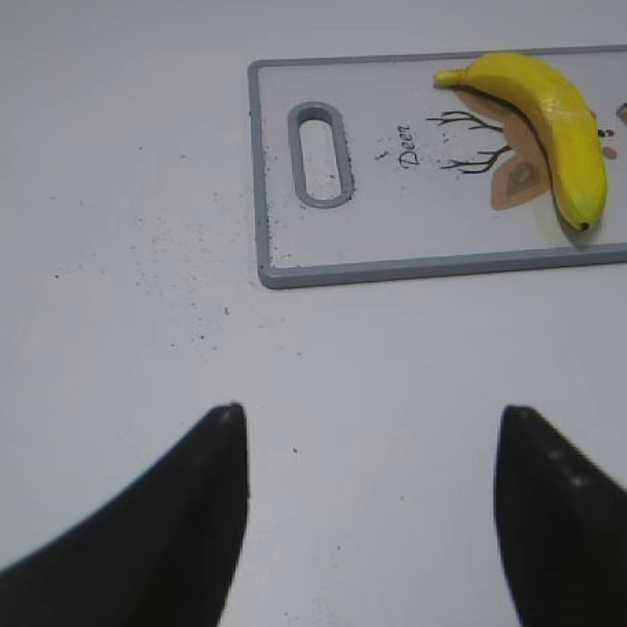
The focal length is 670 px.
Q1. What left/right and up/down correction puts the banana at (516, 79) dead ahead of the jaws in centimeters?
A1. Move 11.1 cm to the right and 3.4 cm up.

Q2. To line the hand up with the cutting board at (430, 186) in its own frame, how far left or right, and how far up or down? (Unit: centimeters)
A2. In the gripper's own frame, pointing the fingers straight at the cutting board at (430, 186) calls for a shift of 4.5 cm to the right and 3.3 cm down.

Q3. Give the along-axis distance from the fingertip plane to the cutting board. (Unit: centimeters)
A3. 36.0 cm more.

